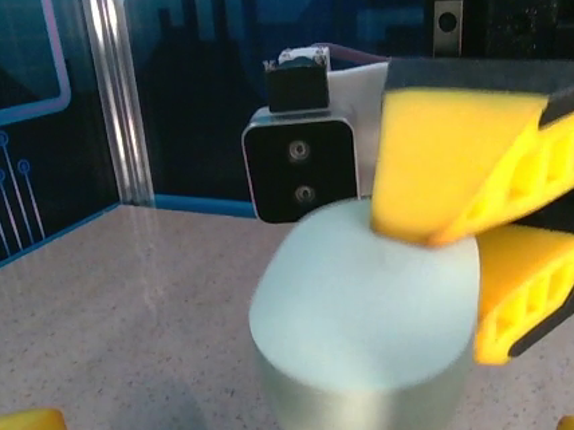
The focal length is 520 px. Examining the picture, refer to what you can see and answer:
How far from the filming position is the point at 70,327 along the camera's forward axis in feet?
1.499

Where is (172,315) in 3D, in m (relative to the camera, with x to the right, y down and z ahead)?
(-0.103, 0.091, 0.466)

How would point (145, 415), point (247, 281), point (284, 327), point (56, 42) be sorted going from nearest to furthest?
point (284, 327), point (145, 415), point (247, 281), point (56, 42)

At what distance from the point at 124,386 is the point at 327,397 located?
33.9cm

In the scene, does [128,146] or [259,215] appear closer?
[259,215]

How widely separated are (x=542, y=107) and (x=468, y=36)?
2.72 inches

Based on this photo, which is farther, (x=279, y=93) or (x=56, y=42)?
(x=56, y=42)

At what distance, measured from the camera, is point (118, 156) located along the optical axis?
78.2 centimetres

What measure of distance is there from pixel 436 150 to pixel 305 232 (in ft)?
0.104

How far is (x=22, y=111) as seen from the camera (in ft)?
2.109

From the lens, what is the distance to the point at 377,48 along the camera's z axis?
2.036 ft

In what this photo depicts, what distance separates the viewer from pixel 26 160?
2.139ft

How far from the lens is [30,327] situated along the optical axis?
461 mm

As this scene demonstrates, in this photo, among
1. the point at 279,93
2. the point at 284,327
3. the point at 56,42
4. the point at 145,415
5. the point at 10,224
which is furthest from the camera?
the point at 56,42

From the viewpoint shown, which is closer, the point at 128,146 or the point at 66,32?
the point at 66,32

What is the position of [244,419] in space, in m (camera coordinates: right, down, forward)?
(-0.028, 0.135, 0.336)

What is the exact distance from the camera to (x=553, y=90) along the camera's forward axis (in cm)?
10.7

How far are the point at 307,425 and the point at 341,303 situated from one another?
0.021 meters

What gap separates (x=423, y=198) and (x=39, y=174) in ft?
2.178

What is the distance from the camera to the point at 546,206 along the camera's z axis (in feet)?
0.505

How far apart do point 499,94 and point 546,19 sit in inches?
1.99

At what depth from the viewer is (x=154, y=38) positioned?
730 millimetres

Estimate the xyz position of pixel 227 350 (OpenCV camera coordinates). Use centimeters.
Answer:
(-4.7, 10.8, 41.0)
